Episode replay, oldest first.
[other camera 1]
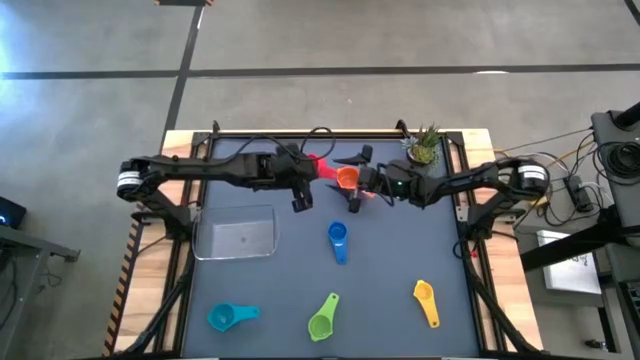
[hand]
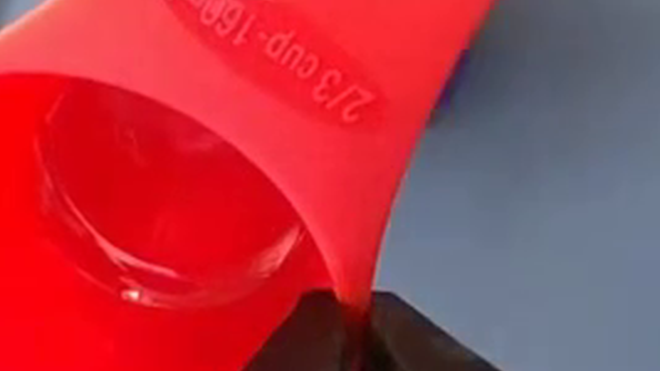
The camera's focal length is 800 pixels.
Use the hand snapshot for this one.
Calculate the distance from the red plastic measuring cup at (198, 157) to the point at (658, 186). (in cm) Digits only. 18.9
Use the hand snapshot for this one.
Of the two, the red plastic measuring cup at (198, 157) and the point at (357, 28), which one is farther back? red plastic measuring cup at (198, 157)
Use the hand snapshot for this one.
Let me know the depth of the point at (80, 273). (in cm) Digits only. 13.8
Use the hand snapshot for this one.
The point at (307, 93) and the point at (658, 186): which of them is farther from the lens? point at (658, 186)
